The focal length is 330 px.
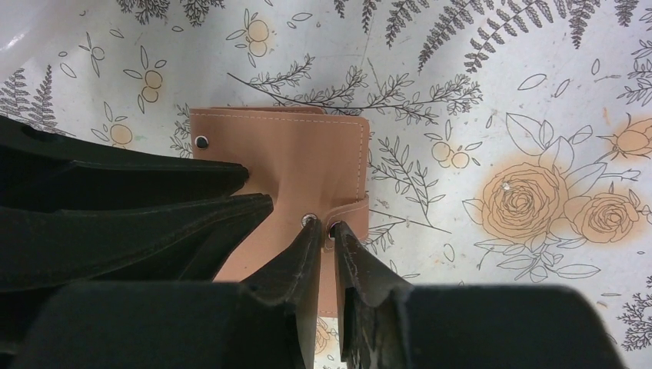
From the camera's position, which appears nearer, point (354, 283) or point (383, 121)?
point (354, 283)

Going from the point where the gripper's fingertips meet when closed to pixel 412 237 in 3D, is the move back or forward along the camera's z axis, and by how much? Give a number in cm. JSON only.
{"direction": "forward", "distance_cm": 2.7}

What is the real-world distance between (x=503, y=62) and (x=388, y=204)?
84 millimetres

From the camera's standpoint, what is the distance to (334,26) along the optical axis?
153mm

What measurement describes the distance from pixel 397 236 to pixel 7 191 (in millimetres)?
154

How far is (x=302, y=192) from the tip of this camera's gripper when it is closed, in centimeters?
2.4

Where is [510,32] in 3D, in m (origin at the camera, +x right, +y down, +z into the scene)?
(0.080, -0.069, 0.145)

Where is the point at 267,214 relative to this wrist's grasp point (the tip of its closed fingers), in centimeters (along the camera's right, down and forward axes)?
(-2.8, -0.6, 0.6)

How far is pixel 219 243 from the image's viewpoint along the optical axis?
0.134 meters

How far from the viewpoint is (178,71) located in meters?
0.167

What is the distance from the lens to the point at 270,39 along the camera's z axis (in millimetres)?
158

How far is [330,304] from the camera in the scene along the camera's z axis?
18.0 cm

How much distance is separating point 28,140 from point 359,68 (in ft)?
0.412

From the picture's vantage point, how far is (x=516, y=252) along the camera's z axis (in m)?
0.172

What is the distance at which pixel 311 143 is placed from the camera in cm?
15.5

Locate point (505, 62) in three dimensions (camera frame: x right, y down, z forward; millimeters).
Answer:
(80, -57, 149)

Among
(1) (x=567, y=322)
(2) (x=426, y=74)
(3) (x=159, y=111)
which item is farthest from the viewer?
(3) (x=159, y=111)

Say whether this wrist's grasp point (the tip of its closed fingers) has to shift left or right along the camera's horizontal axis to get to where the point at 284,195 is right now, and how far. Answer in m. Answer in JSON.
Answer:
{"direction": "left", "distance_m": 0.021}

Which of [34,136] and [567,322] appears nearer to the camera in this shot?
[567,322]

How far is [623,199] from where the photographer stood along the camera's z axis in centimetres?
15.8

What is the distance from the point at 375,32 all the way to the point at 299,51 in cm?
3.6

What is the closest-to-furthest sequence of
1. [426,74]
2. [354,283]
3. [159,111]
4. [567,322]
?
[567,322], [354,283], [426,74], [159,111]

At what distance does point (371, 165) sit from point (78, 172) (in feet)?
0.393

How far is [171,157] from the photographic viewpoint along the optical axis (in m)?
0.132

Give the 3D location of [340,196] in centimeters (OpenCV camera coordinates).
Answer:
(0.5, 0.4, 16.0)

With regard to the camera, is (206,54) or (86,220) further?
(206,54)

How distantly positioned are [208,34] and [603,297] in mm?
242
